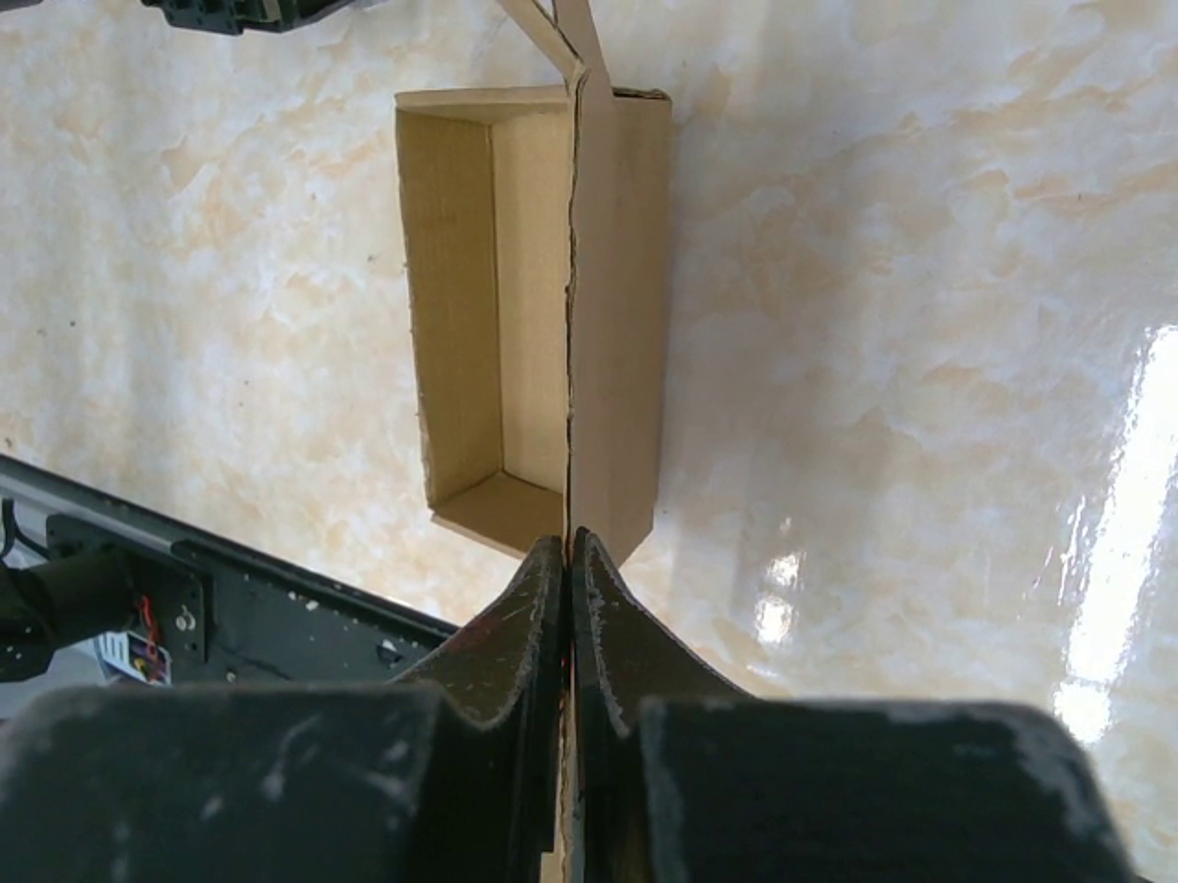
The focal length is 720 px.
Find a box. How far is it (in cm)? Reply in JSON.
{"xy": [534, 188], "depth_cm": 31.2}
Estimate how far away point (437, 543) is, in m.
0.407
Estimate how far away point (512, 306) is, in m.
0.337
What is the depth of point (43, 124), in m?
0.516
